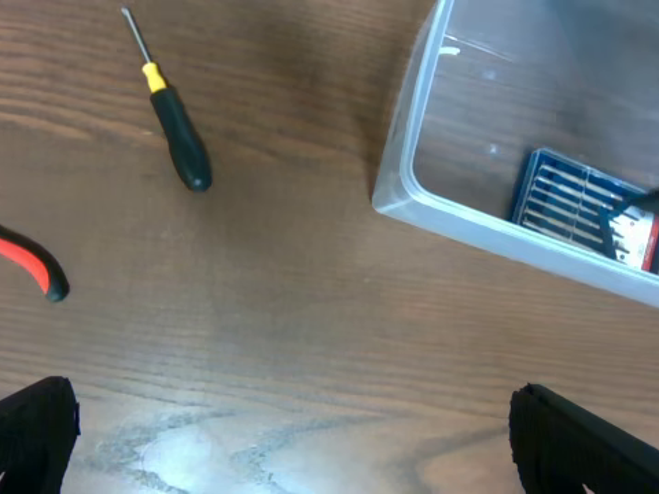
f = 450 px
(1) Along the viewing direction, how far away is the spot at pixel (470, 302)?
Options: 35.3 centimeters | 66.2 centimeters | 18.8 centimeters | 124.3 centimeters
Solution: 35.3 centimeters
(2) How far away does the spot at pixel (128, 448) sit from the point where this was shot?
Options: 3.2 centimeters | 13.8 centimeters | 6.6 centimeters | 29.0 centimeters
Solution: 29.0 centimeters
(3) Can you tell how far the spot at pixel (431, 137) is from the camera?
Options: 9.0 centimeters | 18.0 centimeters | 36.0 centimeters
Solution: 36.0 centimeters
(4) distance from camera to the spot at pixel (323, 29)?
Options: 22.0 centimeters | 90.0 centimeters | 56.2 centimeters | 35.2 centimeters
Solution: 35.2 centimeters
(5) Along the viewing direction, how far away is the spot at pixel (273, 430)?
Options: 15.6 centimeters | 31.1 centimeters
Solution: 31.1 centimeters
